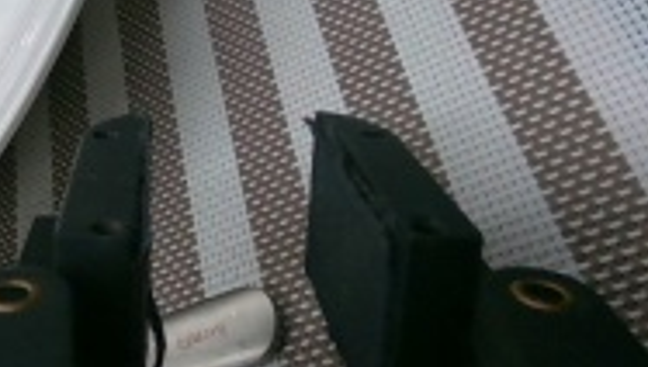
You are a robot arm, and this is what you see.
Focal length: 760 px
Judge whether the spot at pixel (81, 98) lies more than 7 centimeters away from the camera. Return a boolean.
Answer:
True
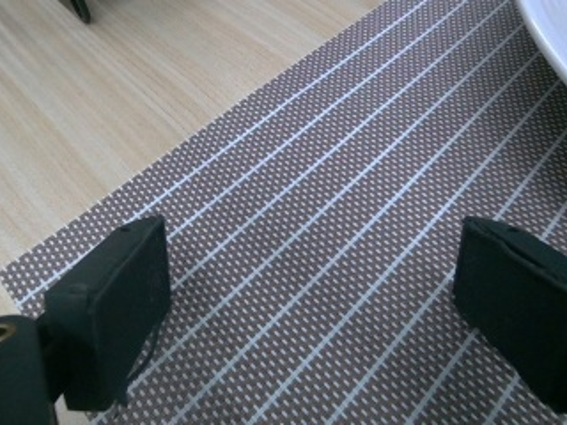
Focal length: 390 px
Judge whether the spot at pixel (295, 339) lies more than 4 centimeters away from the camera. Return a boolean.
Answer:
True
